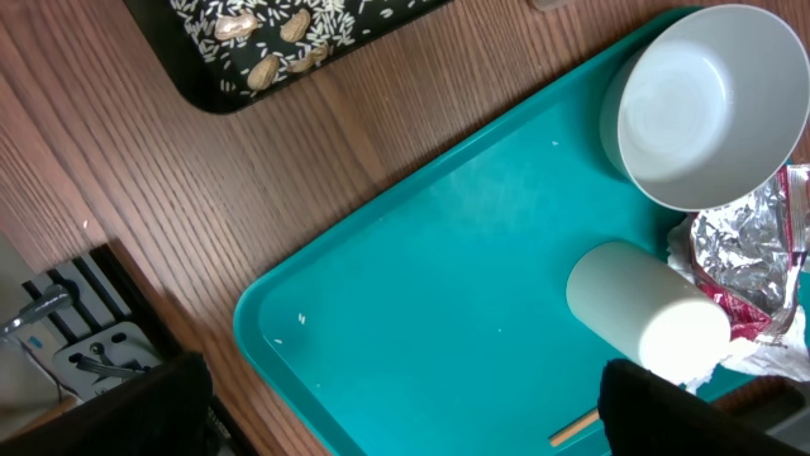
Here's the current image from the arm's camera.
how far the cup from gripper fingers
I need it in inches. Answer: About 8.2 inches
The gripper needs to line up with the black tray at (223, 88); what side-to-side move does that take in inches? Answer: 4.7 inches to the left
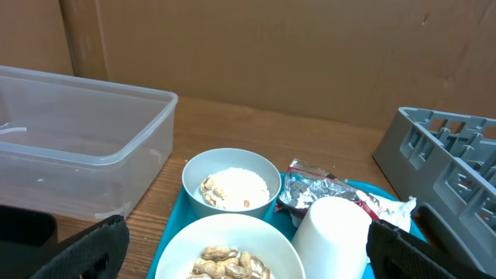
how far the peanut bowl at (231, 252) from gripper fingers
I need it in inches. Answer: About 6.8 inches
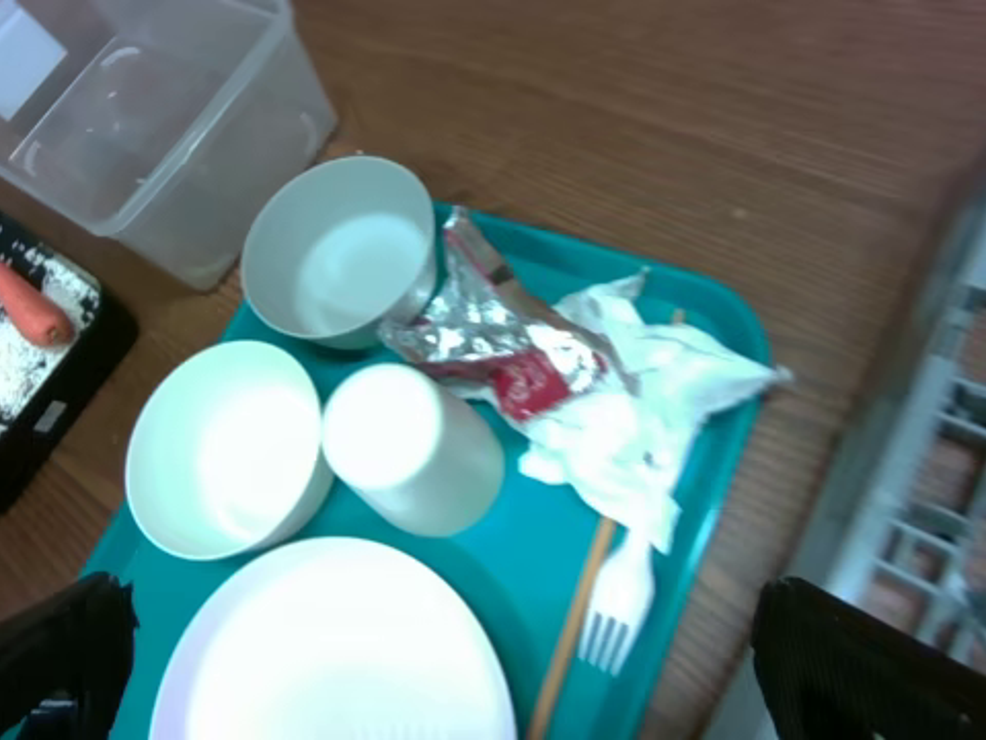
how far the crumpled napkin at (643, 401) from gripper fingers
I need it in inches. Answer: About 9.4 inches
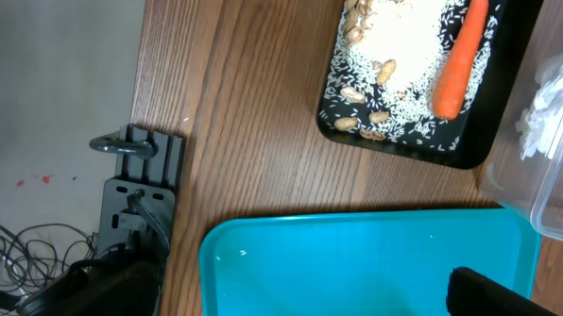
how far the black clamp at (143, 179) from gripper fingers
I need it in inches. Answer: About 10.5 inches
